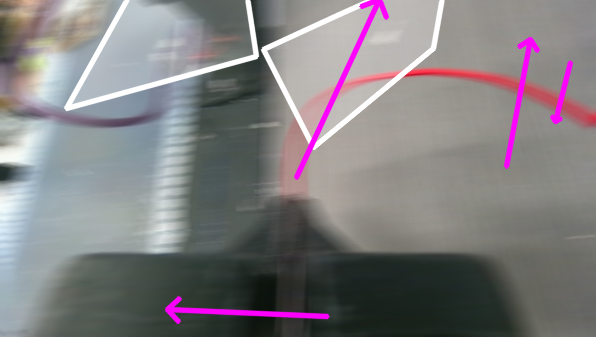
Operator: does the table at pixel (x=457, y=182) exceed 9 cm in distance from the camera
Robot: yes
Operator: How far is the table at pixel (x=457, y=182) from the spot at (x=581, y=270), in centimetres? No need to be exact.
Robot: 6 cm
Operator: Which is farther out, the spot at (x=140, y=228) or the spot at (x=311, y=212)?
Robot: the spot at (x=140, y=228)
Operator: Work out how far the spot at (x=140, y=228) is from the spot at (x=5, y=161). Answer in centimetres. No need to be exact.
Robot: 47 cm
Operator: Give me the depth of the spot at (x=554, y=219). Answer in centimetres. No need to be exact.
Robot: 15 cm
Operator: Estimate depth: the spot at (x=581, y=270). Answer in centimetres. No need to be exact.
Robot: 14 cm
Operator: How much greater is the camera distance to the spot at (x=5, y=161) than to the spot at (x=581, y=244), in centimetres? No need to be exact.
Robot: 42 cm
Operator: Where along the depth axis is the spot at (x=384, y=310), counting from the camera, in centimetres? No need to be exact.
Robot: 3 cm
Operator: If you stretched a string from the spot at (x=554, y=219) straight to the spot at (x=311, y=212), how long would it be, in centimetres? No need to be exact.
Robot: 12 cm
